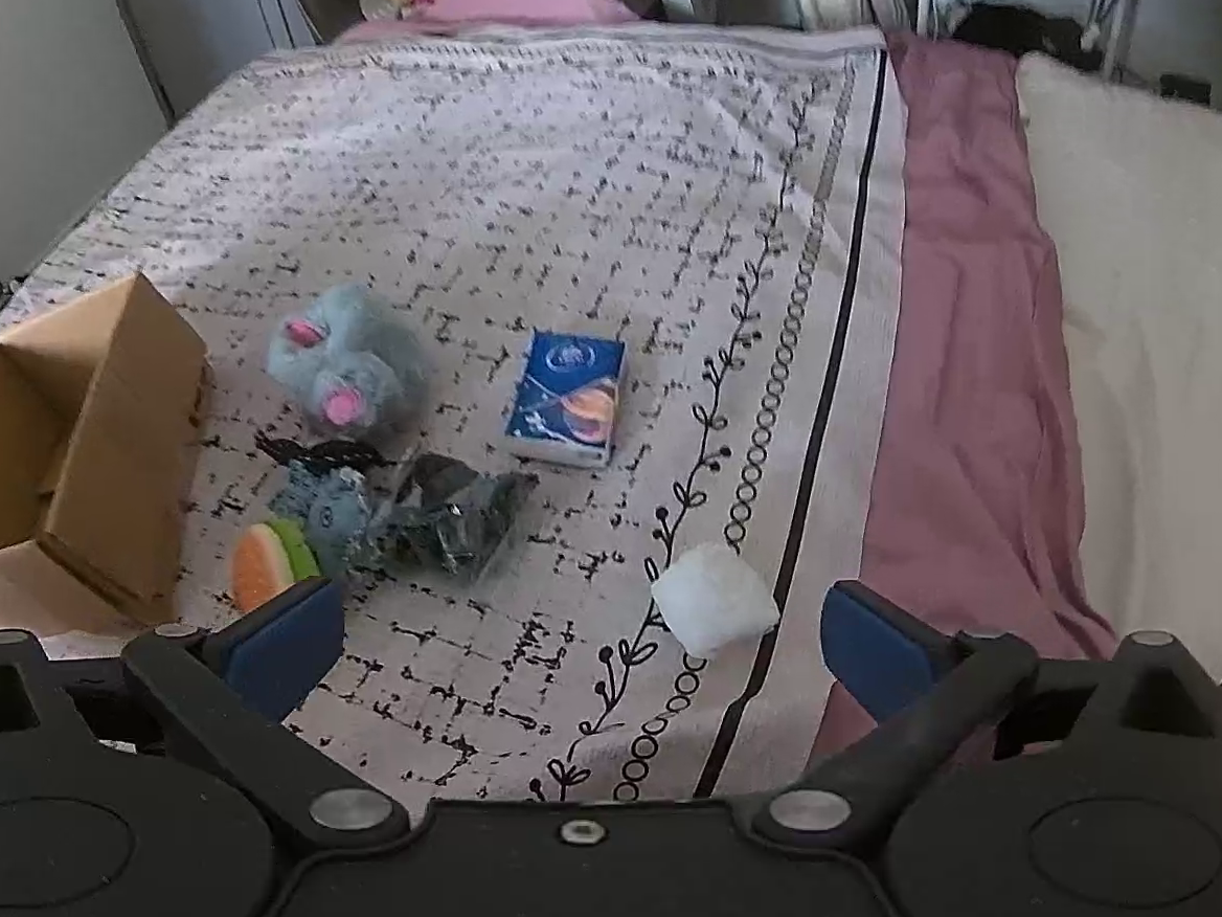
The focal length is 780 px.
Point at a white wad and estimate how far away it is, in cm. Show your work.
Pixel: (713, 597)
Edges: (681, 553), (745, 644)
Apparent span = sqrt((745 - 681)**2 + (644 - 553)**2) = 111 px
Actual span ~ 4.9 cm
Depth = focal length * actual span / apparent span = 780 * 4.9 / 111 = 34.4 cm
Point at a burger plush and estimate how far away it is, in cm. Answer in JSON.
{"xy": [272, 565], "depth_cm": 33.6}
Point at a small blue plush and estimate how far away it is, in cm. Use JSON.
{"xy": [330, 508], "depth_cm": 36.2}
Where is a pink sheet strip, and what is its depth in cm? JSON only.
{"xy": [967, 334], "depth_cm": 40.7}
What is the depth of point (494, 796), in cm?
29.5
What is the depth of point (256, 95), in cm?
81.9
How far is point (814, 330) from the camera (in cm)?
44.9
